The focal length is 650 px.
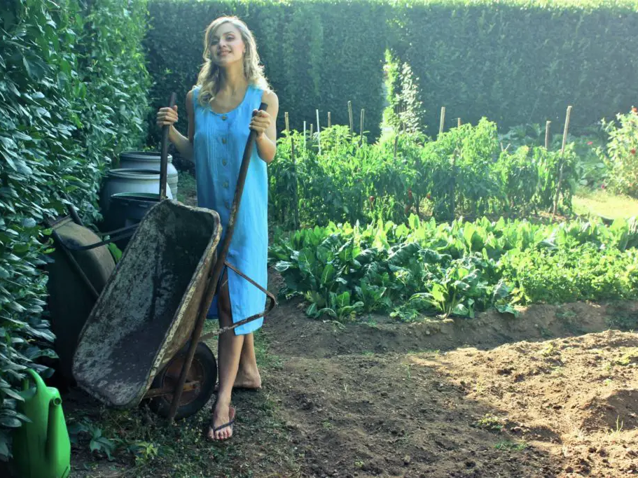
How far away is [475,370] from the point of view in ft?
12.5

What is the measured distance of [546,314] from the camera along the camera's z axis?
478cm

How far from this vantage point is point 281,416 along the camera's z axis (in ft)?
10.5

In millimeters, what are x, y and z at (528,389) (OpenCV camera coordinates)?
(1149, 826, 3592)

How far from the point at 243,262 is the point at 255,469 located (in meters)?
0.92

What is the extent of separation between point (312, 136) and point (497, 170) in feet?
7.78

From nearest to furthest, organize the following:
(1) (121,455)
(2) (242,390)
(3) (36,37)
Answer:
(3) (36,37) < (1) (121,455) < (2) (242,390)

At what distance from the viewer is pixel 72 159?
10.4 feet

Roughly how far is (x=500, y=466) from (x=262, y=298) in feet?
4.26

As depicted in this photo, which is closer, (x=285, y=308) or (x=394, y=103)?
(x=285, y=308)

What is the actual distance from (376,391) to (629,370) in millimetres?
1510

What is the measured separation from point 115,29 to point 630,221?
4.88 meters

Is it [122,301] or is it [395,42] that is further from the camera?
[395,42]

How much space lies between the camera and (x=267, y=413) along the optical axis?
126 inches

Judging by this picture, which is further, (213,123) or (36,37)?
(213,123)

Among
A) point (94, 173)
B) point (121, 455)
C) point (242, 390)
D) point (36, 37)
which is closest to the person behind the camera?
point (36, 37)

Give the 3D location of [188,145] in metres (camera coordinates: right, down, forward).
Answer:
(-0.66, -0.48, 3.30)

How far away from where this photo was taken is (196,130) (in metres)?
3.12

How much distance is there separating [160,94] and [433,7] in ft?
20.5

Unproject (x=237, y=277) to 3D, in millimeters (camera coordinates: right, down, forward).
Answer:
(-381, 179, 3026)

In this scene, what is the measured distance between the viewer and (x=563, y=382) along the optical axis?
3635 millimetres

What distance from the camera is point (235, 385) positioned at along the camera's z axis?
133 inches

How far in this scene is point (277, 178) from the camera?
7.00m
